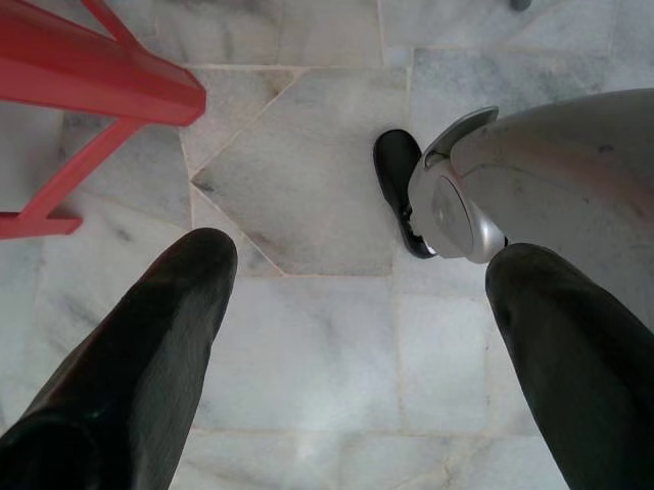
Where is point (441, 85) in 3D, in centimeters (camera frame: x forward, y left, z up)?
(58.6, -16.2, 22.7)

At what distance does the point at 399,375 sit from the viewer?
68.3 cm

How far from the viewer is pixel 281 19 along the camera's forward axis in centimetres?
58.1

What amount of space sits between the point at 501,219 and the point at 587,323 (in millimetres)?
156

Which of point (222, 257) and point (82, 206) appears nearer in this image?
point (222, 257)

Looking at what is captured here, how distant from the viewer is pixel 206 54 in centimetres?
59.8

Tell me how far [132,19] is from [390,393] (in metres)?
0.701

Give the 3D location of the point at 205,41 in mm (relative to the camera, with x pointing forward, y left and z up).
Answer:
(595, 176, 294)

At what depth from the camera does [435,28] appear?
1.868 ft

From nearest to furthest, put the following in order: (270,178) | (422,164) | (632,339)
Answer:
(632,339), (422,164), (270,178)

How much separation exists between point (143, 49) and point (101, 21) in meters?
0.051

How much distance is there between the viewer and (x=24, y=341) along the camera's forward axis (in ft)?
2.389

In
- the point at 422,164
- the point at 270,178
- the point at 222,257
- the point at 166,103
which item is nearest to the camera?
the point at 222,257

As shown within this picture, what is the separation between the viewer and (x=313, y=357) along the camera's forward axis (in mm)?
688

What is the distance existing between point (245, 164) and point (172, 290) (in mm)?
579

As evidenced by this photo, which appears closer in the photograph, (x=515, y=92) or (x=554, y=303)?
(x=554, y=303)

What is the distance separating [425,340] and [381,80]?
40.6cm

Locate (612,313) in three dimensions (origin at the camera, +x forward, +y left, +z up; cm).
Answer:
(6.7, -4.7, -1.1)

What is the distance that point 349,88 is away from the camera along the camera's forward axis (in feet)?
1.952

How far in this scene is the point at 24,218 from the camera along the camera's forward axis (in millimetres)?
536

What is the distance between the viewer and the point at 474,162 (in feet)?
0.787

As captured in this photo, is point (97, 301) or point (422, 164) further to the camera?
point (97, 301)

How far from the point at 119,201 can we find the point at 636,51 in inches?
30.90
